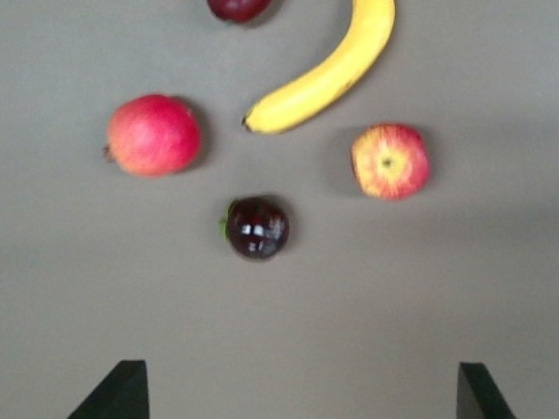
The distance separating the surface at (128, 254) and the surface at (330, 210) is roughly 21.3 cm.
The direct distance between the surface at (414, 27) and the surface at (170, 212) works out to 29.9 cm.
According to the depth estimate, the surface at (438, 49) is 47.7 cm from the camera.
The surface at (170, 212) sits 54.5 cm from the camera.
